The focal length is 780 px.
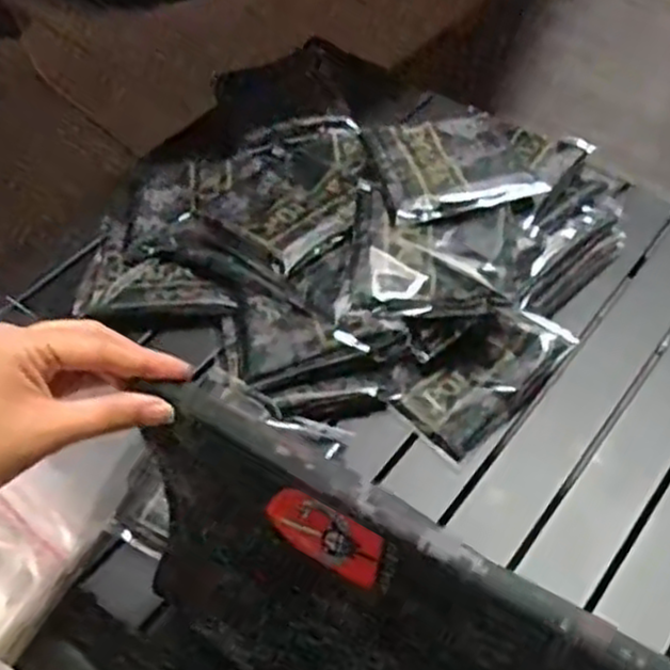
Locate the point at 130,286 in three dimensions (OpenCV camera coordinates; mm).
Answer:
(-169, -40, 678)

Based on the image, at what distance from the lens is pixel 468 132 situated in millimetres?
704

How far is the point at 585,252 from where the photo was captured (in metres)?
0.660

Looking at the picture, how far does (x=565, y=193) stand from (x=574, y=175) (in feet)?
0.079

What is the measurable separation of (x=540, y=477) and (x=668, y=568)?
0.109 meters

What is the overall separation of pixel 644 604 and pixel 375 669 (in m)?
0.196

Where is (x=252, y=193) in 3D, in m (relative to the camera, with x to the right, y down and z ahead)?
(-0.069, -0.122, 0.691)

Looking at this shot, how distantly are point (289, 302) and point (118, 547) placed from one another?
0.722 ft

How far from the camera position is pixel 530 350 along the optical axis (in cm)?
60.3

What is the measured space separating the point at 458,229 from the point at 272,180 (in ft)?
0.590

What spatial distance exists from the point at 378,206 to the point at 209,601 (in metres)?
0.337

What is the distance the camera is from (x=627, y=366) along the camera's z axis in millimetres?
632

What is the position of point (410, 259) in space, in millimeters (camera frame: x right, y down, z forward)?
(62, -59, 617)

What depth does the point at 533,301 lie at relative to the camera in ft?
2.083

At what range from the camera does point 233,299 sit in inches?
26.40

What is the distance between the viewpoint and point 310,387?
61.1cm

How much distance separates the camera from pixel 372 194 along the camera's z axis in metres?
0.655

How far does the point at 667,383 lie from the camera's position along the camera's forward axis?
2.036 ft
